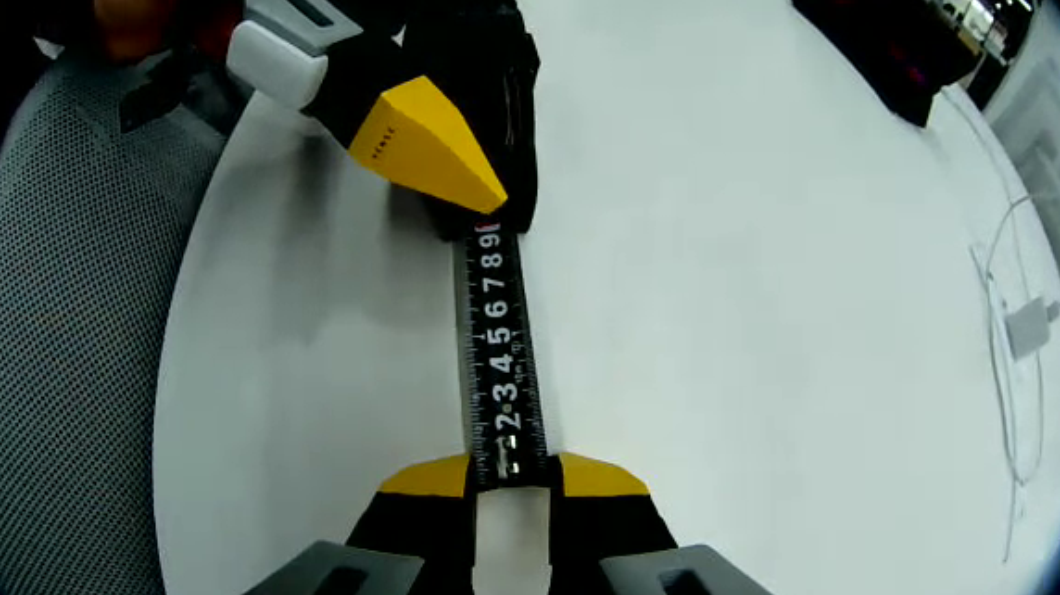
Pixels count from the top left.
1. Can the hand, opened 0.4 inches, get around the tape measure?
No
